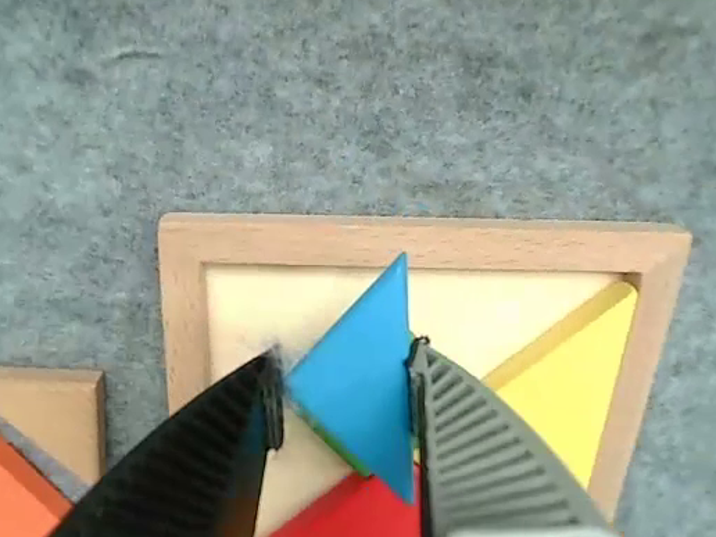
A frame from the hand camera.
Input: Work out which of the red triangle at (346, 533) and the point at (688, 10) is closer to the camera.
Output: The point at (688, 10).
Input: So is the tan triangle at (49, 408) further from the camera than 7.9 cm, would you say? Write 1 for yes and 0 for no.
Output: 1
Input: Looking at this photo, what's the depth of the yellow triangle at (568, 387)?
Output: Approx. 15.9 cm.
